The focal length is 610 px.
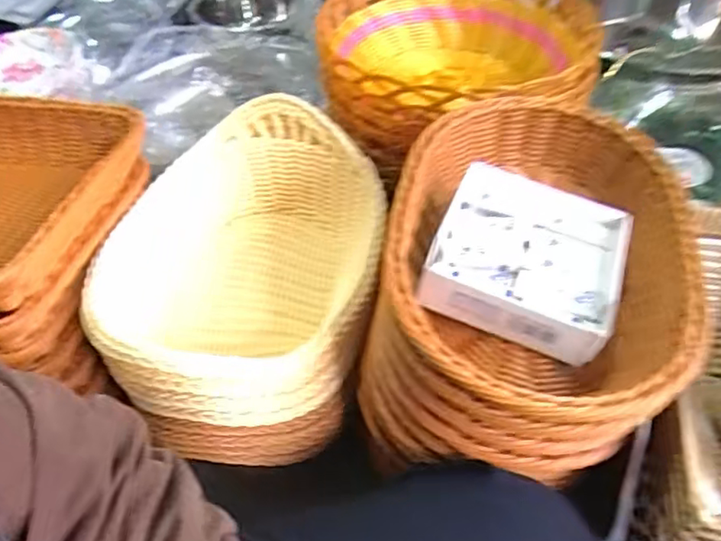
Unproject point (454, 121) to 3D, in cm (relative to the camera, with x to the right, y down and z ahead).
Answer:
(7.6, -12.0, 49.5)

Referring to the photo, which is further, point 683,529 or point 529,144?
point 529,144

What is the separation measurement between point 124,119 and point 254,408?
301 mm

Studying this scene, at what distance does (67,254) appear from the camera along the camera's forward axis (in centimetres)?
48.6

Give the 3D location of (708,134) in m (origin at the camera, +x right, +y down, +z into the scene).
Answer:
(0.384, -0.151, 0.687)

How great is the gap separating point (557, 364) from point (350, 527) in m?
0.17

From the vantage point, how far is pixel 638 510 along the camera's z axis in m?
0.44

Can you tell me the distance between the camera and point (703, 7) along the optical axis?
0.85 meters

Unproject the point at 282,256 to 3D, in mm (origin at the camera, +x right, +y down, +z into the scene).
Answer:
(-76, -14, 591)

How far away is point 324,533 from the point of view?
14.74 inches

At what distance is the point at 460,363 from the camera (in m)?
0.35

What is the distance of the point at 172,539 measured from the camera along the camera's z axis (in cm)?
29.8

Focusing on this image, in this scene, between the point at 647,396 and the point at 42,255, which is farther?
the point at 42,255

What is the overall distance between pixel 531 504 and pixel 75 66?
2.506 ft

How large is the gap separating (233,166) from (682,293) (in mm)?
425

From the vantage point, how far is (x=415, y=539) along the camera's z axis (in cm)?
36.6

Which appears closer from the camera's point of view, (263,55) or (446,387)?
(446,387)

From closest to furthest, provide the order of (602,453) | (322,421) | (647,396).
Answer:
(647,396) < (602,453) < (322,421)

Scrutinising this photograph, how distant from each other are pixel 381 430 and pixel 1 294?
29.3 centimetres

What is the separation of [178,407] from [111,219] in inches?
7.83

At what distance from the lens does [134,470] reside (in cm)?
30.8

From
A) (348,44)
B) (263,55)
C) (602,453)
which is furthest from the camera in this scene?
(263,55)

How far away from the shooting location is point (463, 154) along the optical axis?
0.51 m
